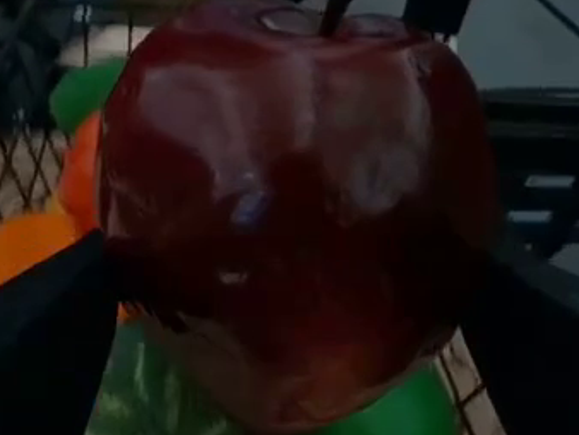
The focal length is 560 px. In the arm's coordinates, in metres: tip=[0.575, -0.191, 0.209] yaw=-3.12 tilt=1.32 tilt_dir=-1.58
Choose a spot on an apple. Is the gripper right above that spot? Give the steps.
Apple: pixel (292, 201)
Going straight down, the gripper lands at: (295, 261)
Gap right in the picture ≈ -0.006 m
Gap up in the picture ≈ -0.019 m (measured parallel to the ground, though from here the point appears above the landing spot)
Picture right, in the arm's axes = (cos(yaw), sin(yaw)) = (cos(-3.12), sin(-3.12)) = (-1.000, -0.022)
Picture up, in the arm's axes = (-sin(yaw), cos(yaw)) = (0.022, -1.000)
Move = gap right × picture right + gap up × picture up = -0.006 × (-1.000, -0.022) + (-0.019) × (0.022, -1.000) = (0.006, 0.019) m
New position = tip + move = (0.575, -0.191) + (0.006, 0.019) = (0.581, -0.172) m
Distance to move = √(0.006² + 0.019²) = 0.01992 m
Lined up (within 0.02 m)? 0.01992 < 0.02, so yes
